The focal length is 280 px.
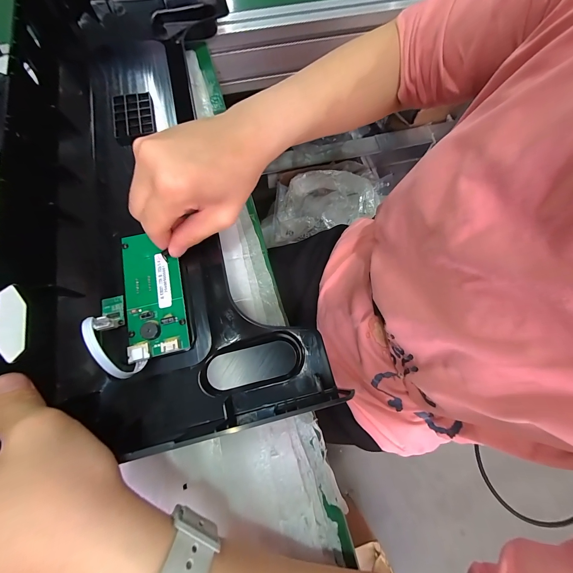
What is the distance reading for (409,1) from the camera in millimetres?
391

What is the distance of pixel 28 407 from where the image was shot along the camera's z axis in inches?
5.62

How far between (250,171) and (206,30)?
27.9cm

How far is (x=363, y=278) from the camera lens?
0.35 metres

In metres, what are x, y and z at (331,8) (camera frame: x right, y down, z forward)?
(0.063, -0.384, 0.384)

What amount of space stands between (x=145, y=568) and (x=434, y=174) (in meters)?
0.29

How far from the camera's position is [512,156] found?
163 mm

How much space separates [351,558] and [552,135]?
0.925 ft

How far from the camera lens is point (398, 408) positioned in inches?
12.97

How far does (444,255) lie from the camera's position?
0.21m

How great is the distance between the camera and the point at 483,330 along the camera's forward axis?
178 millimetres

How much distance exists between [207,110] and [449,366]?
358 mm

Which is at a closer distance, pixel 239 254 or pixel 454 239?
pixel 454 239

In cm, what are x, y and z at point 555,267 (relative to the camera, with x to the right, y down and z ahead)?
(13.8, -1.0, 14.3)

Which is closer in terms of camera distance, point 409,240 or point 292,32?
point 409,240

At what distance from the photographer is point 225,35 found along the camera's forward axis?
369 mm

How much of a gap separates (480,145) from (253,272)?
0.19 metres

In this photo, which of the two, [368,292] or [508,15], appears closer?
[508,15]

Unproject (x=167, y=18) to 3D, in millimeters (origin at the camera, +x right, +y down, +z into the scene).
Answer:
(-150, -337, 351)

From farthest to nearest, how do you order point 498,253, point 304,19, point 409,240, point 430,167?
point 304,19 > point 409,240 > point 430,167 > point 498,253

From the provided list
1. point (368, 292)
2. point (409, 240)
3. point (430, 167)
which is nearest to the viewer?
point (430, 167)

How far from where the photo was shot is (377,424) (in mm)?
356

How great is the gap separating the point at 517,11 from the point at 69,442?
14.62 inches
